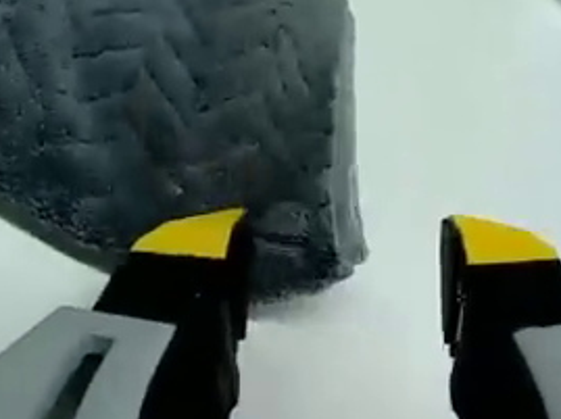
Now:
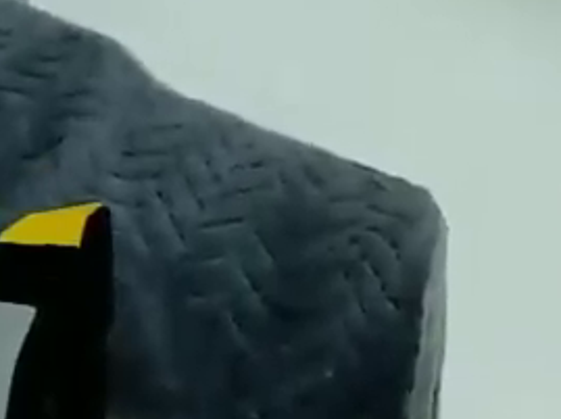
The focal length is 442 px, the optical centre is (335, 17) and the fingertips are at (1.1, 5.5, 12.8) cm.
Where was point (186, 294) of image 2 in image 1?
[101, 48]
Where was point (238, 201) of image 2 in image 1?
out of view
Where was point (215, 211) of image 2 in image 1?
out of view
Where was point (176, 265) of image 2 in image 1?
[90, 18]
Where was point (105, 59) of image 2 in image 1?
out of view
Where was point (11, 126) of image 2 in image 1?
out of view
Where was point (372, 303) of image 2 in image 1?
[291, 80]
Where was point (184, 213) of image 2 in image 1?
out of view
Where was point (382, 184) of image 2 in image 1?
out of view
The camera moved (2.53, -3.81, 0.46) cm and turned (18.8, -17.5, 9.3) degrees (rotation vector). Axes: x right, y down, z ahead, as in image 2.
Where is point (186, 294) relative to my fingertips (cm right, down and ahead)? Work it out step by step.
Match in image 1: (101, 48)
Lens distortion: too large to triangulate
Depth: about 13.4 cm
Right of the camera: about -5.5 cm
Down from the camera: about 10.4 cm
Offset = (right, down, depth) - fingertips = (-5.5, 10.4, 13.4) - (1.1, 5.5, 12.8) = (-6.6, 4.9, 0.6) cm
Would closing now pinch that exact spot? no
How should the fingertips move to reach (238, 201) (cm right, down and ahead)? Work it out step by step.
Match in image 1: out of view, so can't triangulate
Depth: about 18.3 cm
Right of the camera: about -4.3 cm
Down from the camera: about 8.3 cm
Offset = (right, down, depth) - fingertips = (-4.3, 8.3, 18.3) - (1.1, 5.5, 12.8) = (-5.4, 2.8, 5.5) cm
Would closing now pinch that exact spot? no
